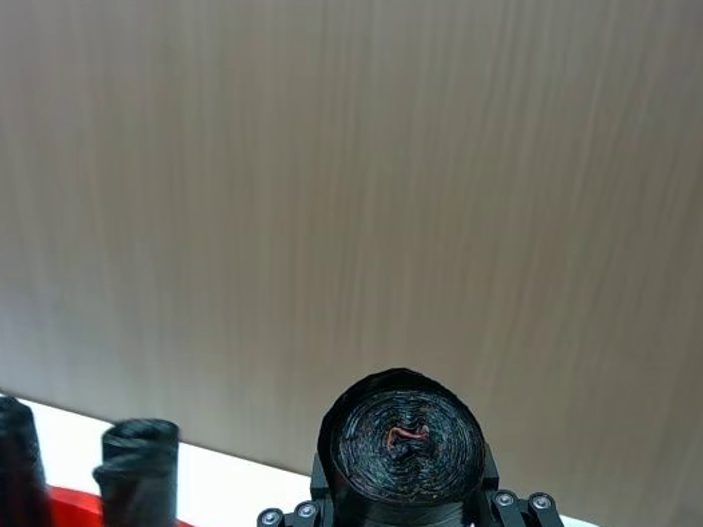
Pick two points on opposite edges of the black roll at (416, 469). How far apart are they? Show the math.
Real size: about 3.9 cm
Edge pixels: (328, 479), (483, 462)
Size in the image = sqrt((483 - 328)^2 + (479 - 462)^2) = 156 px
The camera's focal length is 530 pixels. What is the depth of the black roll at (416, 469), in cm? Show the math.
Distance from the camera = focal length * real size / size in the image = 530 * 3.9 / 156 = 13.2 cm
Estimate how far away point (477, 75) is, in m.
0.373
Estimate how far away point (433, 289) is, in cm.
44.0
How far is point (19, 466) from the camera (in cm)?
34.4
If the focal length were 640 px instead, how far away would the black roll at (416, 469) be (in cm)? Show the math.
Distance from the camera = focal length * real size / size in the image = 640 * 3.9 / 156 = 16.0 cm
